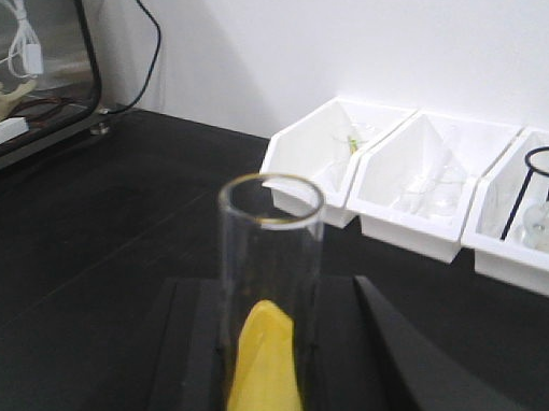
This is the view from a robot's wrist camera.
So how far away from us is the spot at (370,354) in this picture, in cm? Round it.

9 centimeters

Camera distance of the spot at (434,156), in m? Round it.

0.86 meters

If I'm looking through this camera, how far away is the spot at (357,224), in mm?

801 millimeters

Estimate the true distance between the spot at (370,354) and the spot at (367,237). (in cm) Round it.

69 centimeters

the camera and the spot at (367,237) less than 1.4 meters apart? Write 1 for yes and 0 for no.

1

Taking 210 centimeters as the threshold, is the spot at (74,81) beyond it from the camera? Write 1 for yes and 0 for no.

0

